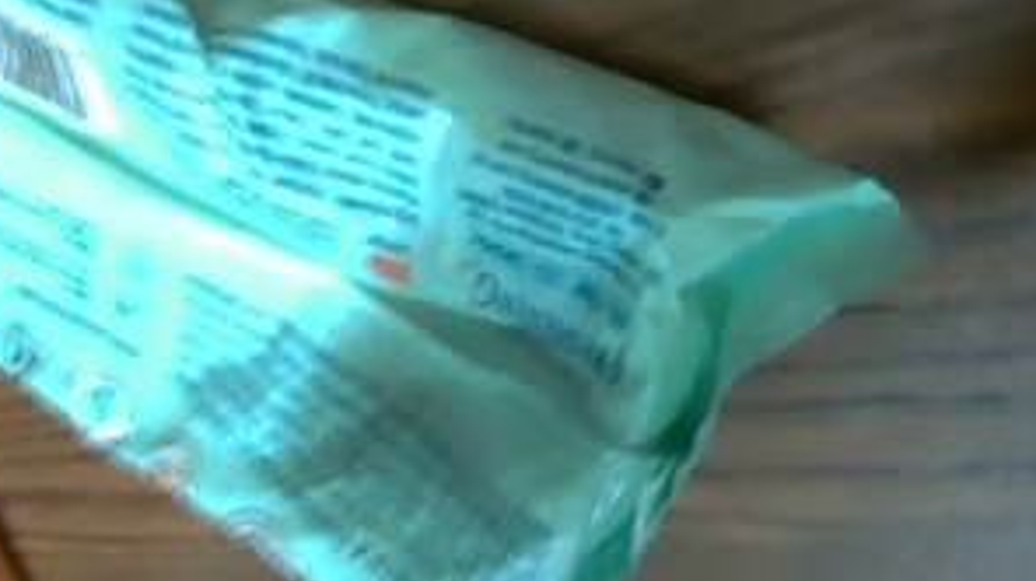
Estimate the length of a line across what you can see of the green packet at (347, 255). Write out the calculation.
Actual span ≈ 6.8 cm
Opposite edges: (245, 538), (435, 15)
Apparent span = sqrt((435 - 245)^2 + (538 - 15)^2) = 556 px
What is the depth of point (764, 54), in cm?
12.0
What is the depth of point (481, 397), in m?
0.124
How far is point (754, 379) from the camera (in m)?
0.139
